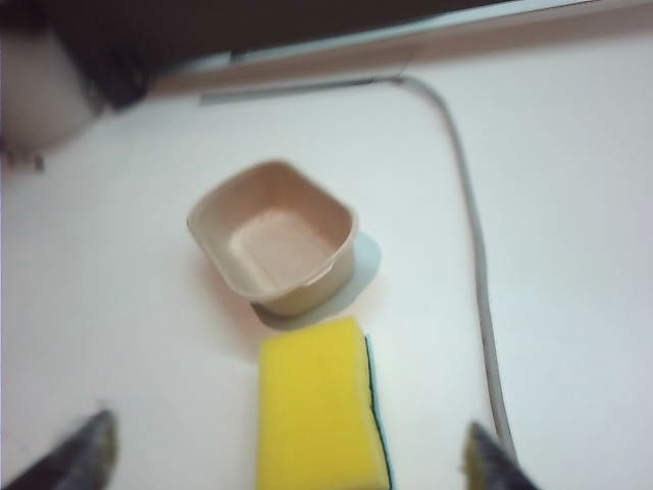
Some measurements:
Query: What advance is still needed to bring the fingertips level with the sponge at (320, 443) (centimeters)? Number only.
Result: 9.6
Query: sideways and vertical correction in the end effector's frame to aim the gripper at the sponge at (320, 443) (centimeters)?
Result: right: 0.1, down: 14.2
